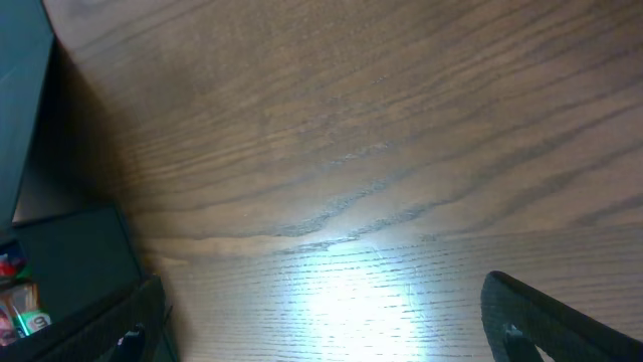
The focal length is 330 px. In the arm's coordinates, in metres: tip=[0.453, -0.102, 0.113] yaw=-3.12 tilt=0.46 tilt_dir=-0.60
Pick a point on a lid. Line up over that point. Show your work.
Lid: pixel (25, 30)
Spot straight below the gripper: (391, 204)
Gap right in the image ≈ -0.362 m
Gap up in the image ≈ 0.141 m
Image right, in the arm's axes = (cos(yaw), sin(yaw)) = (cos(-3.12), sin(-3.12)) = (-1.000, -0.022)
Image up, in the arm's axes = (-sin(yaw), cos(yaw)) = (0.022, -1.000)
Move = gap right × image right + gap up × image up = -0.362 × (-1.000, -0.022) + 0.141 × (0.022, -1.000) = (0.365, -0.133) m
Goal = tip + move = (0.453, -0.102) + (0.365, -0.133) = (0.818, -0.235) m
Distance to move = √(0.365² + (-0.133)²) = 0.388 m
Lined up to begin with (within 0.02 m)? 0.388 ≥ 0.02, so no
